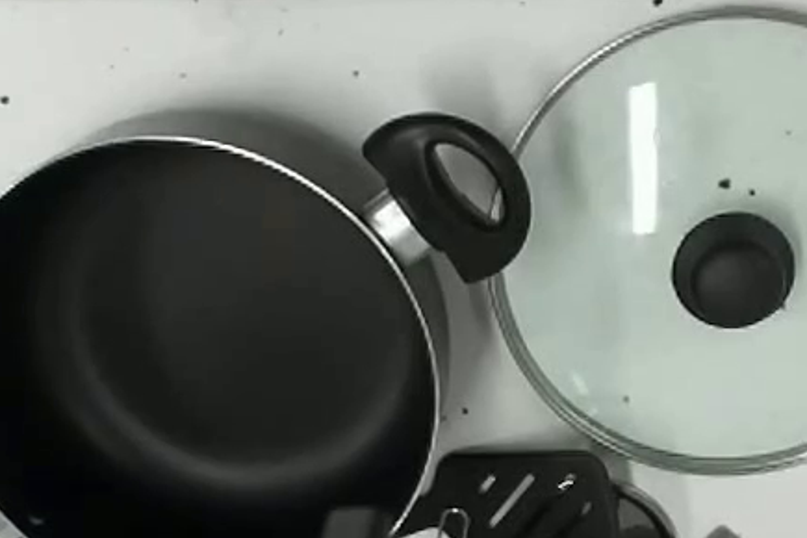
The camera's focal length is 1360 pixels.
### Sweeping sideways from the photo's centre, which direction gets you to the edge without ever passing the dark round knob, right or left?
left

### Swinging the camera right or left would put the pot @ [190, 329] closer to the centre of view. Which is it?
left

